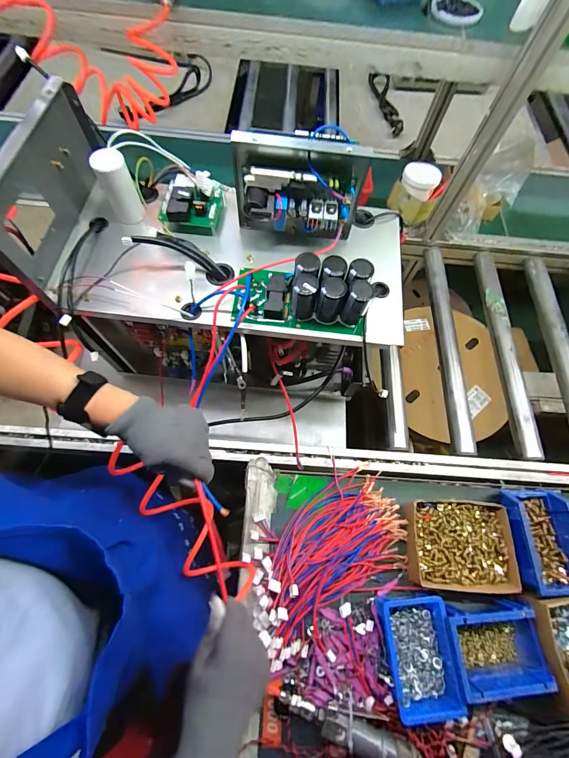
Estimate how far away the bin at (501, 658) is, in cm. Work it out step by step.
Edge pixels: (493, 599), (511, 701)
Real span ~ 16.2 cm
Apparent span = sqrt((511 - 493)**2 + (701 - 599)**2) = 104 px
Focal length ~ 320 px
Distance from the camera = focal length * real span / apparent span = 320 * 16.2 / 104 = 49.8 cm
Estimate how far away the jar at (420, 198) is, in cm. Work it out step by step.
Edge pixels: (438, 167), (404, 224)
Real span ~ 18.4 cm
Apparent span = sqrt((438 - 404)**2 + (224 - 167)**2) = 66 px
Distance from the camera = focal length * real span / apparent span = 320 * 18.4 / 66 = 89.2 cm
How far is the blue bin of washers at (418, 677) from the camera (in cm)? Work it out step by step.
Edge pixels: (406, 595), (435, 724)
Real span ~ 20.4 cm
Apparent span = sqrt((435 - 406)**2 + (724 - 595)**2) = 132 px
Distance from the camera = focal length * real span / apparent span = 320 * 20.4 / 132 = 49.5 cm
